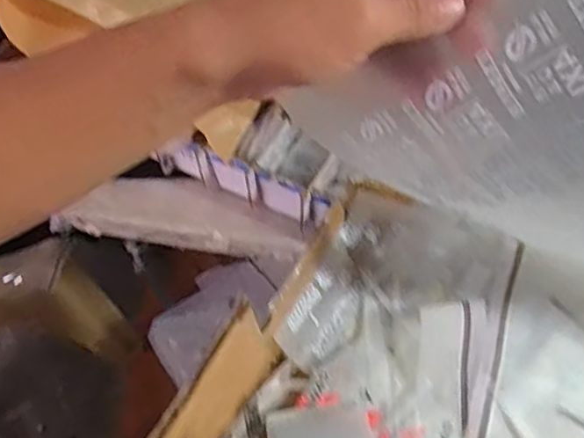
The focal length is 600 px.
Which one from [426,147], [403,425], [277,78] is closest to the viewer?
[277,78]

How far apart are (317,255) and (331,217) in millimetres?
35

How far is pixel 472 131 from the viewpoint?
311 mm

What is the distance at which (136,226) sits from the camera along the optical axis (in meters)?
0.71

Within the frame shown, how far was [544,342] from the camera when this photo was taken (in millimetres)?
442

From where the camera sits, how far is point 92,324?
1.30m

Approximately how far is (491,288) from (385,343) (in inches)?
3.59

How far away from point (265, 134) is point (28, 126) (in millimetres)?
400

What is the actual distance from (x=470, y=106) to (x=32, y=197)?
0.22 meters

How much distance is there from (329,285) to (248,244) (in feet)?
0.74

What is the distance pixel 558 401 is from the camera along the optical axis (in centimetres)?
42.0

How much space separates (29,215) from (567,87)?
0.27 m

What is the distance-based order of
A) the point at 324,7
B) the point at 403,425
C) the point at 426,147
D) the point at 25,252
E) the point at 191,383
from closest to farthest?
the point at 324,7 < the point at 191,383 < the point at 426,147 < the point at 403,425 < the point at 25,252

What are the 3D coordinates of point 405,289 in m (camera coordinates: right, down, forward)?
(0.093, 0.058, 0.492)

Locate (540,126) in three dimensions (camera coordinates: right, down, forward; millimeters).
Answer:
(122, -45, 294)

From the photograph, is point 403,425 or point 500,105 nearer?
point 500,105

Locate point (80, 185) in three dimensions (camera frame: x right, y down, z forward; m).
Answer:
(-0.108, -0.017, 0.306)

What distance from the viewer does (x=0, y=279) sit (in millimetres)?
1026

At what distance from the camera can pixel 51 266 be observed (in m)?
1.02

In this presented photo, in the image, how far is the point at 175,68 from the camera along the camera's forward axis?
27.0 cm

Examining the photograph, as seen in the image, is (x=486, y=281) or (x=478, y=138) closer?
(x=478, y=138)

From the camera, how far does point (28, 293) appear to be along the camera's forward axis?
3.307ft

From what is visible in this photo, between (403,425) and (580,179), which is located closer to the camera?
(580,179)
